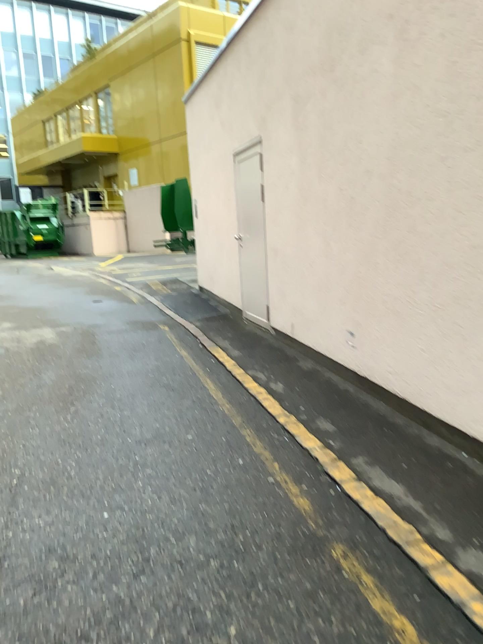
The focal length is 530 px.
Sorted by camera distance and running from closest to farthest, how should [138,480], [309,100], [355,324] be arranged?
[138,480], [355,324], [309,100]

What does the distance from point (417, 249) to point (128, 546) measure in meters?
2.23

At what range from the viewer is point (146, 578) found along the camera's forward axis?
6.89 feet

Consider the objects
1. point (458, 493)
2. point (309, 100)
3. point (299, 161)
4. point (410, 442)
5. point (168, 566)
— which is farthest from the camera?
point (299, 161)

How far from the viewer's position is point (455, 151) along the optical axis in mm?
2748

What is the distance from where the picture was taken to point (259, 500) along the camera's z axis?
2.66 metres

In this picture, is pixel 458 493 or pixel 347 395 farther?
pixel 347 395

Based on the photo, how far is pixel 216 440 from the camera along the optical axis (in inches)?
134

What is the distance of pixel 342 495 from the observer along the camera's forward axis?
270 centimetres

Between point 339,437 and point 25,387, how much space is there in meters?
2.64

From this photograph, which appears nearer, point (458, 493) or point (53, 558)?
point (53, 558)

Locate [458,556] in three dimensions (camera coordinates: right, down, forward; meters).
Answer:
(0.88, 0.97, 2.16)

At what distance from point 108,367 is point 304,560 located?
123 inches

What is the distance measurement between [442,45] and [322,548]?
8.31ft

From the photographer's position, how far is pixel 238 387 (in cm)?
443

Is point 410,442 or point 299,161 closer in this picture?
point 410,442

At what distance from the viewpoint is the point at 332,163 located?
411cm

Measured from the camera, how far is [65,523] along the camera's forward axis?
98.4 inches

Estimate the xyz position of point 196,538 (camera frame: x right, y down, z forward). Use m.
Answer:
(-0.19, 0.98, 2.36)

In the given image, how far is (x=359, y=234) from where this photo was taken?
3816 mm

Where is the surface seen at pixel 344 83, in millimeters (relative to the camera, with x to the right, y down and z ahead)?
(737, -1640, 3783)

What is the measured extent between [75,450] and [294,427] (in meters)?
1.39

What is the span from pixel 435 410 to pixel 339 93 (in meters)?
2.32
